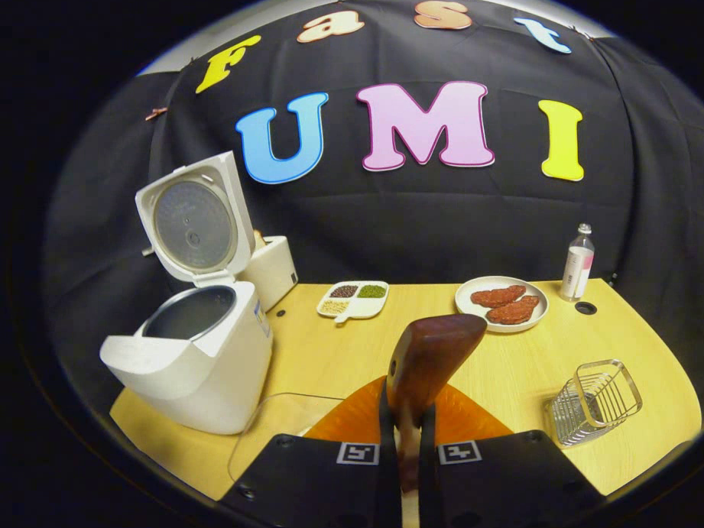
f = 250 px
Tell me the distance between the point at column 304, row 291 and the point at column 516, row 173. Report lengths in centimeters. I get 71.5 cm.
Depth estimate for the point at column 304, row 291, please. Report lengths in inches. The camera is 27.2 in from the point at column 304, row 291.
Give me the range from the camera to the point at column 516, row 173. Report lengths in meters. I'd estimate 0.530 m.
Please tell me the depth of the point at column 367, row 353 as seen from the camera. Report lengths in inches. Depth: 15.9 in.
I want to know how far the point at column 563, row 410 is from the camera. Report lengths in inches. The camera is 6.1 in from the point at column 563, row 410.
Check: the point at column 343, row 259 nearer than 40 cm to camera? Nope.
